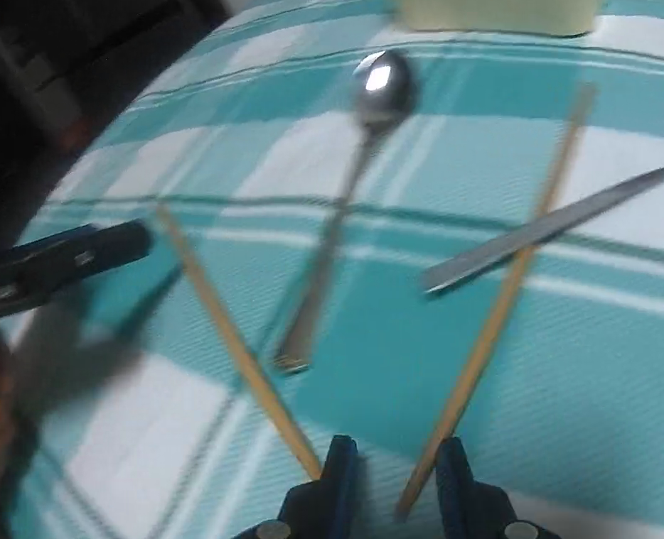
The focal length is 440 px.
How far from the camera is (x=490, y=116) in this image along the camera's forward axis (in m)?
0.210

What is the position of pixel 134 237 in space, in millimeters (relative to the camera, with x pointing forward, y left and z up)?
(191, 93, 17)

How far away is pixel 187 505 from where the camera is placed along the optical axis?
0.139 metres

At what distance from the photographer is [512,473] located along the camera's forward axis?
10.7cm

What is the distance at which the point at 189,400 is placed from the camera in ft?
0.556

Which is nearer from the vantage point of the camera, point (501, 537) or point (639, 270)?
point (501, 537)

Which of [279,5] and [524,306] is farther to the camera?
[279,5]

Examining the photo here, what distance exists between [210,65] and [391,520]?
49.2 cm

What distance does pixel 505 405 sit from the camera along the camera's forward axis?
12.1 cm

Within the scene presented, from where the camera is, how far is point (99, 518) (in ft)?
0.489

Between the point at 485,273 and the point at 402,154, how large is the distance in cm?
8.9

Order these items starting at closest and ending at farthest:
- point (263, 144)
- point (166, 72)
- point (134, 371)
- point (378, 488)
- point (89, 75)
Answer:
point (378, 488) → point (134, 371) → point (263, 144) → point (166, 72) → point (89, 75)

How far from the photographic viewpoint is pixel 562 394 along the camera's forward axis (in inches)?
4.52

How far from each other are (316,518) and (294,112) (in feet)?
0.872

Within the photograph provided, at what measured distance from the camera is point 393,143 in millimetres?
222

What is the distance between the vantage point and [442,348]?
0.142 metres

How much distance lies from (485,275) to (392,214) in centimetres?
5.4

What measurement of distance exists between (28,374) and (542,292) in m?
0.307

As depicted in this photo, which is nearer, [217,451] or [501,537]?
[501,537]

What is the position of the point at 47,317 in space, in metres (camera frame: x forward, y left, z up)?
(0.270, 0.209, -0.026)

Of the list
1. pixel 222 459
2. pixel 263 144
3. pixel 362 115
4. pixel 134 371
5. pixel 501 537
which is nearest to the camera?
pixel 501 537

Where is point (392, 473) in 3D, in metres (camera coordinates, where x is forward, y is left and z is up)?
(0.121, -0.017, -0.062)

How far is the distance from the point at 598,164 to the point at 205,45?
55.8 centimetres
